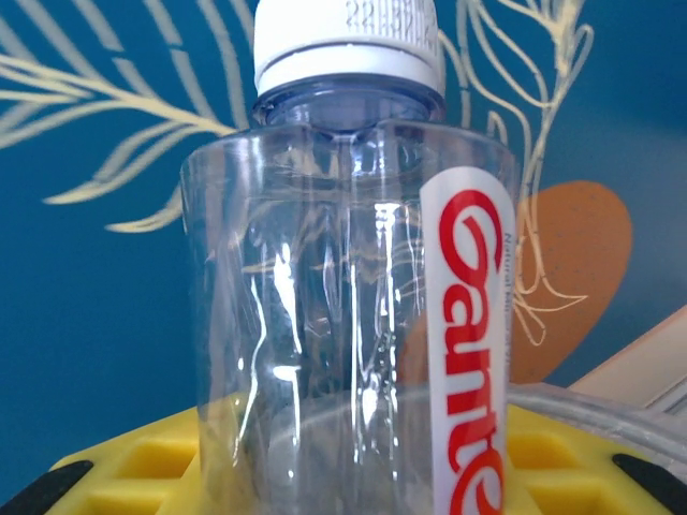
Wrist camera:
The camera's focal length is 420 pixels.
1. Looking at this photo, what's the depth of the surface at 628,236, in centimeters? No need to be exact. Use a full sentence.
The distance between the lens and the surface at 628,236 is 23 cm.
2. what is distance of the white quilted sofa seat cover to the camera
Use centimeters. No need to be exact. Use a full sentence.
No white quilted sofa seat cover in view, so I can't say.
3. Is a white label visible?
Yes
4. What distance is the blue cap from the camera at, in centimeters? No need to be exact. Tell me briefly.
I can't see the blue cap here.
5. Point to the bottle.
323,302
6. Where in the image do you see a white cap, and how far from the camera (in centimeters)?
346,44, 6 cm
